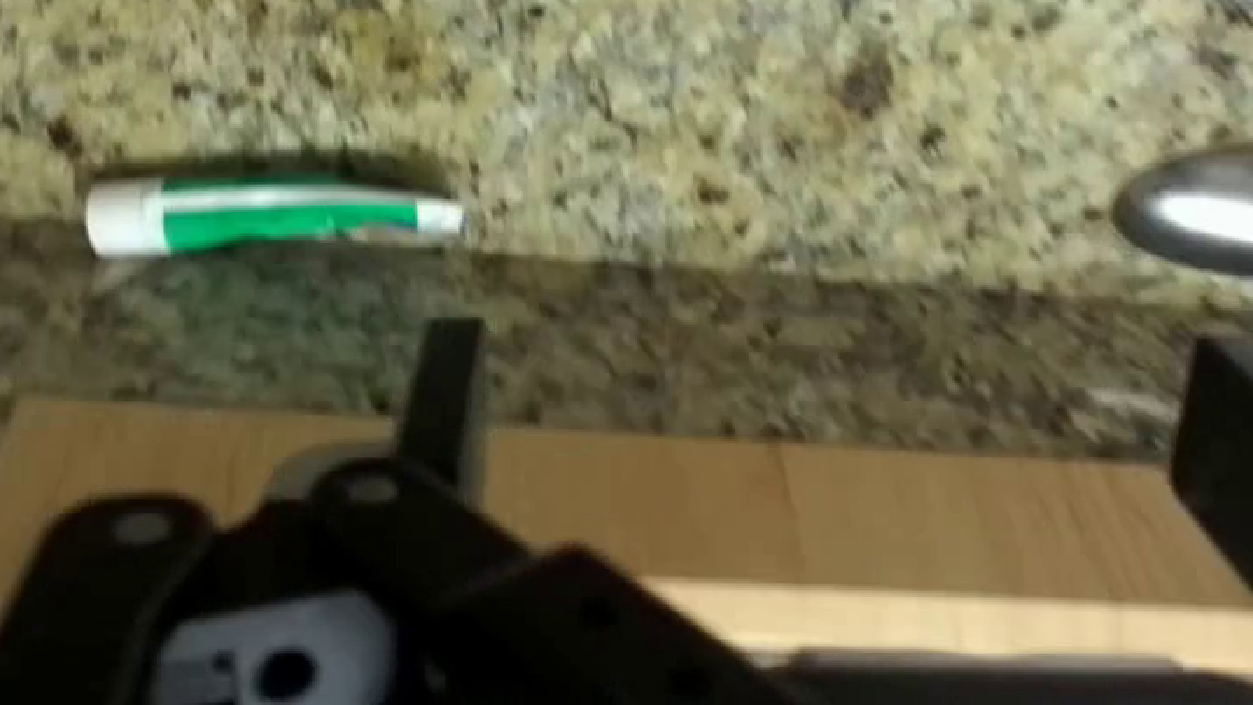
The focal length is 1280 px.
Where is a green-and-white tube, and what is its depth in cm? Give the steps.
Location: (275, 216)
Opposite edges: (84, 221), (456, 199)
Size in the image = sqrt((456 - 84)**2 + (221 - 199)**2) = 373 px
True size ~ 11.6 cm
Distance from the camera = focal length * true size / size in the image = 1280 * 11.6 / 373 = 39.8 cm
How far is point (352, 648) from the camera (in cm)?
11.3
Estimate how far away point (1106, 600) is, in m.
0.35
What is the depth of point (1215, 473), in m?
0.15
